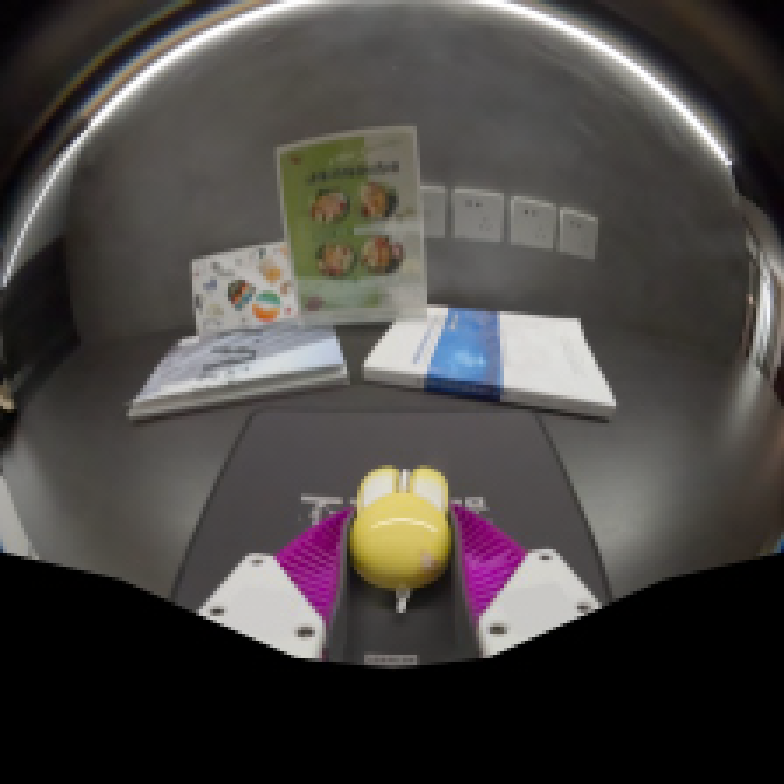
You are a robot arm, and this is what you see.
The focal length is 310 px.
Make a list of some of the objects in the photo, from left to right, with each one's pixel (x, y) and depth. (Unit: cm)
white and blue book: [197, 372]; 36.0 cm
white patterned card: [246, 288]; 48.3 cm
black mouse pad: [285, 474]; 23.5 cm
green menu sign: [348, 201]; 37.8 cm
white wall socket: [432, 197]; 43.1 cm
white wall socket: [477, 215]; 44.2 cm
white wall socket: [533, 222]; 43.9 cm
white and blue book: [547, 362]; 35.3 cm
white wall socket: [579, 232]; 43.5 cm

